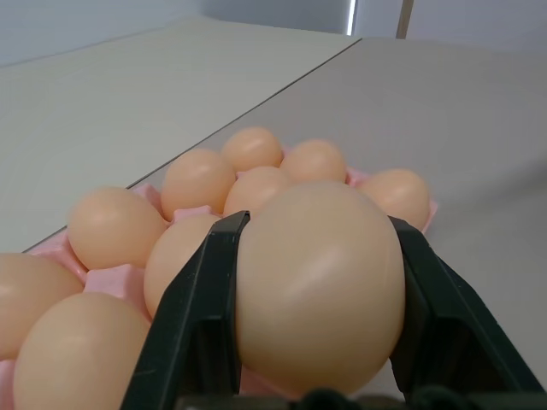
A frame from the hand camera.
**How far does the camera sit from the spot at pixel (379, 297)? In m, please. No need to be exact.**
0.06 metres

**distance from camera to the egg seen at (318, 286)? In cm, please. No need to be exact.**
6 centimetres

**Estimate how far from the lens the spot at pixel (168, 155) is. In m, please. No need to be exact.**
0.27 metres

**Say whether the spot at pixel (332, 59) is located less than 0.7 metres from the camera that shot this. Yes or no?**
Yes

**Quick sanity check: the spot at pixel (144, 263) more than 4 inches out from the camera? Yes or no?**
Yes

